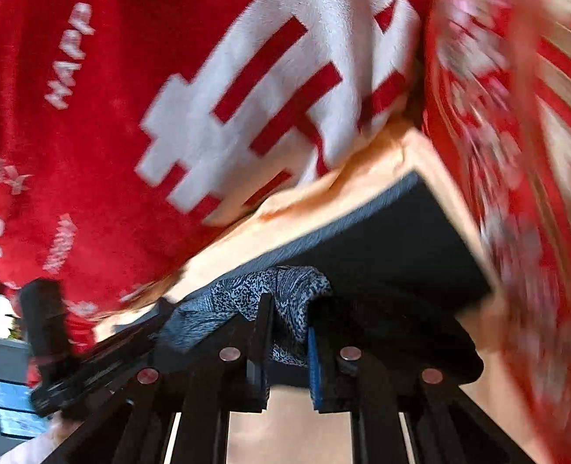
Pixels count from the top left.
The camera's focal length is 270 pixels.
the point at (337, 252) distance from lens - 0.263 m
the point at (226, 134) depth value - 0.234 m
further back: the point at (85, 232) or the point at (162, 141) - The point at (85, 232)
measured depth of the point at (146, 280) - 0.436 m
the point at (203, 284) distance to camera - 0.403 m
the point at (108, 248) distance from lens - 0.374 m
